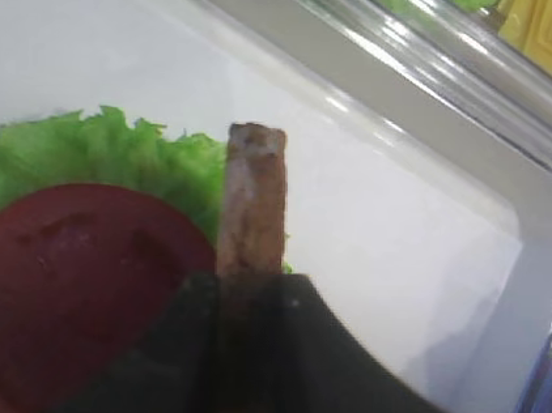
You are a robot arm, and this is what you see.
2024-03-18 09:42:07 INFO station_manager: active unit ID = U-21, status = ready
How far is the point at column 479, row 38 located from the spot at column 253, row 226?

distance from the point at column 479, row 38 to the spot at column 253, row 226 is roughly 10.3 cm

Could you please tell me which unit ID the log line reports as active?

The active unit ID is U-21.

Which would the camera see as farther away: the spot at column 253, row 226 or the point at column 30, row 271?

Between the point at column 30, row 271 and the spot at column 253, row 226, the one that lies farther from the camera is the point at column 30, row 271.

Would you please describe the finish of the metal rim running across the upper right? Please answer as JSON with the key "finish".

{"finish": "shiny and reflective"}

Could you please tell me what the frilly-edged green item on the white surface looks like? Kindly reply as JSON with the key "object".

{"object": "lettuce leaf"}

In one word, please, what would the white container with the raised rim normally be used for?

Holding

